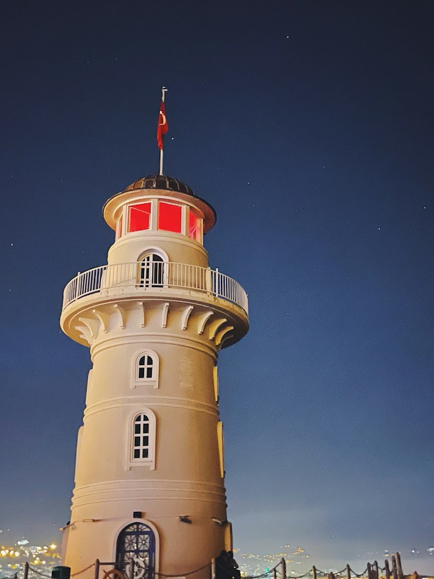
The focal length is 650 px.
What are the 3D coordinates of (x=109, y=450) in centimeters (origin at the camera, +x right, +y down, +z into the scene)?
(-355, 532, 2203)

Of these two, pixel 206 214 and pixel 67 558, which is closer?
pixel 67 558

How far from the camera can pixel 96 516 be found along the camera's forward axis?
843 inches

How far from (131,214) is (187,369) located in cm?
649

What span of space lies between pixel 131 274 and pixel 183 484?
7.38 m

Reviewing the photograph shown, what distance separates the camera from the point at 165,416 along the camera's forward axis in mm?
22351

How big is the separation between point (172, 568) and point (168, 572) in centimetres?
17

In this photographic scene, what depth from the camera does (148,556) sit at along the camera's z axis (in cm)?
2086

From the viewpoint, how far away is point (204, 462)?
2253 cm

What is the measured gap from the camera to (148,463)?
21611mm

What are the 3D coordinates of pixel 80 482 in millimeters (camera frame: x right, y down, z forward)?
(-4628, 6509, 22653)

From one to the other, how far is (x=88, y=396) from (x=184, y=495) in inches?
202

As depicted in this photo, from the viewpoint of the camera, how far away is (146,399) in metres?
22.4

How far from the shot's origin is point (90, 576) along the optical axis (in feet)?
67.8

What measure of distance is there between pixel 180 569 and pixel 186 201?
13032mm

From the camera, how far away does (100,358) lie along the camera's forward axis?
23.8 metres

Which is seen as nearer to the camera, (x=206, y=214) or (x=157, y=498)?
(x=157, y=498)

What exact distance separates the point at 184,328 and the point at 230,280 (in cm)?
262

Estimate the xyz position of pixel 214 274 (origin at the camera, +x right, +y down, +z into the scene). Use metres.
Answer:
(-0.09, -0.54, 24.19)

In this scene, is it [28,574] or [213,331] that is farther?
[213,331]

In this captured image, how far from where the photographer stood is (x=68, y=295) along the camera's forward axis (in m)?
24.3
